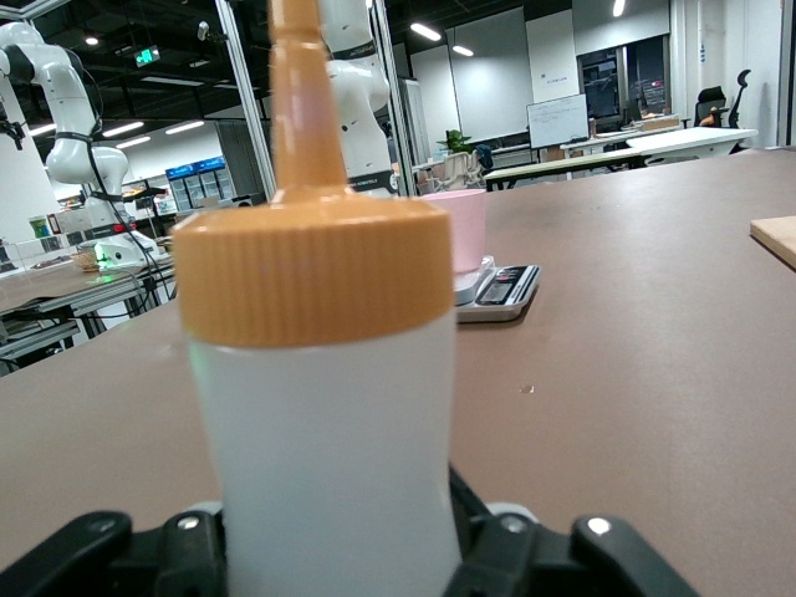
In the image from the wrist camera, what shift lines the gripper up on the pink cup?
Right 8.2 centimetres; up 12.0 centimetres

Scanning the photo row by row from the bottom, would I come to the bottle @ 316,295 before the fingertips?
No

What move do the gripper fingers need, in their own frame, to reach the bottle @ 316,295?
Left 0.3 centimetres; up 7.1 centimetres; back 8.4 centimetres

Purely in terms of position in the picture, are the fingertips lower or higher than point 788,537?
Higher

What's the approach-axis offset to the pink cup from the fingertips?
35.6 centimetres

